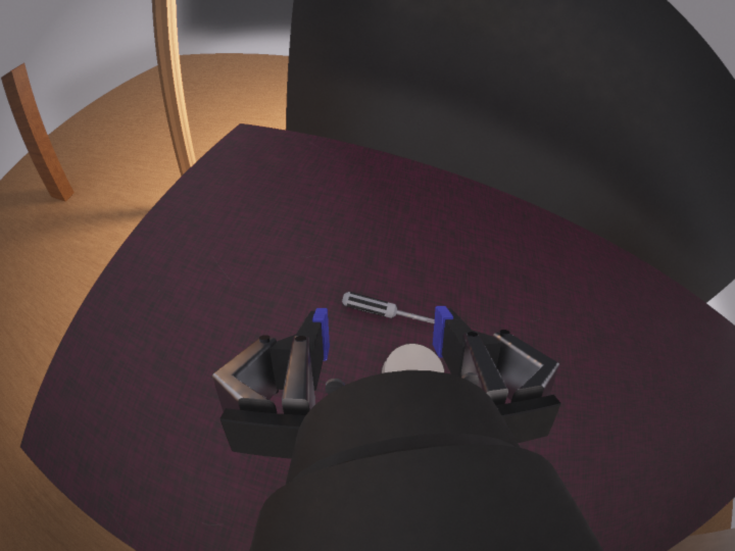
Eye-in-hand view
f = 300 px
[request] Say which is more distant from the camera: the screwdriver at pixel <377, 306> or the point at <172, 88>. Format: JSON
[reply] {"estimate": "point at <172, 88>"}
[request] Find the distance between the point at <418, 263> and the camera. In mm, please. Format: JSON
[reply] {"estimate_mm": 320}
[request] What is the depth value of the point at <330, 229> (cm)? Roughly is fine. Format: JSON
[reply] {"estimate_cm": 33}
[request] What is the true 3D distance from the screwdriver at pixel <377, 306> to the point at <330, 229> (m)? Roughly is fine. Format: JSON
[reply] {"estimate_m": 0.11}
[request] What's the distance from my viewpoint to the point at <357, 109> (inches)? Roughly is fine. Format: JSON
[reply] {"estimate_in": 24}
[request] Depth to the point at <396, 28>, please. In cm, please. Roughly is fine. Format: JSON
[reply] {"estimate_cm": 44}
